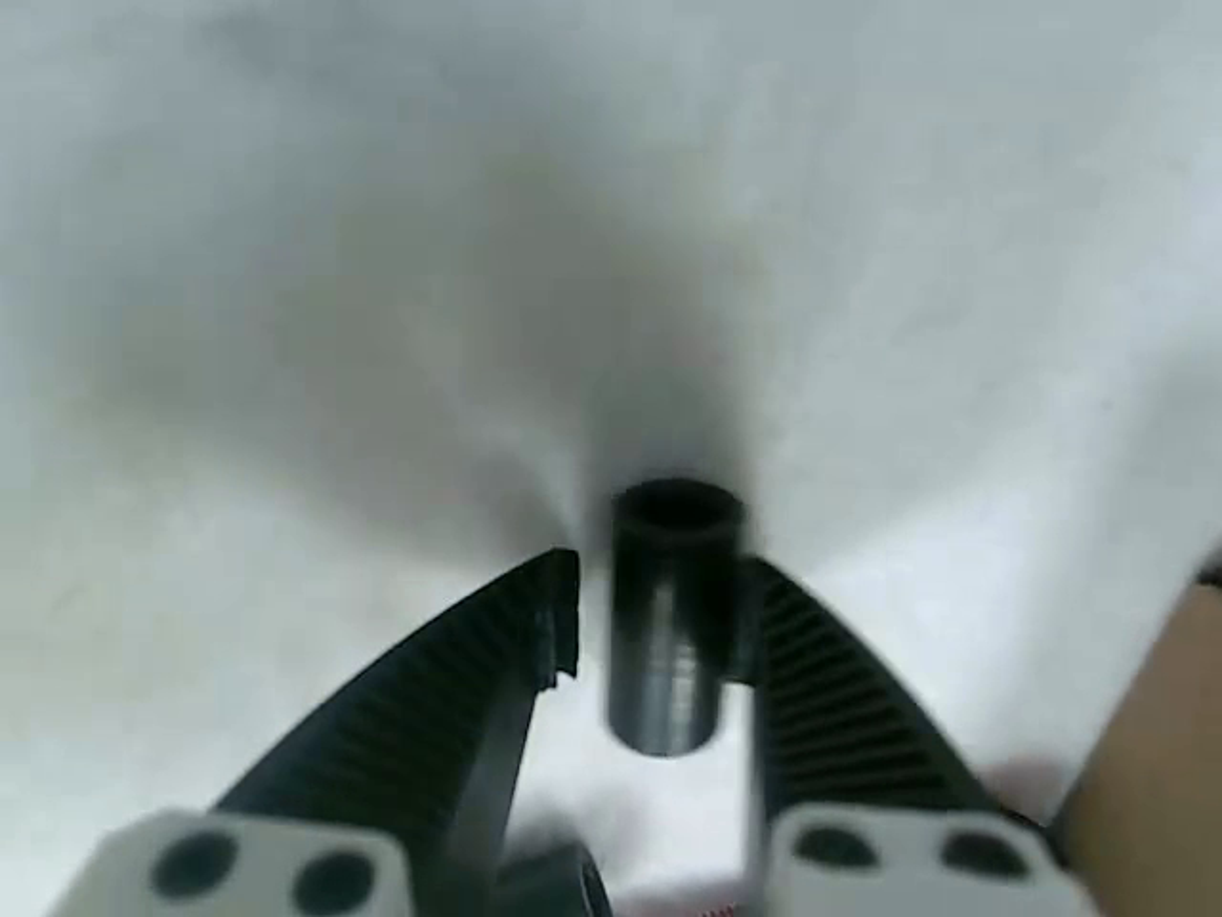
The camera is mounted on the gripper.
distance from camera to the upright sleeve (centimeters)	11
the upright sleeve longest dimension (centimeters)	4
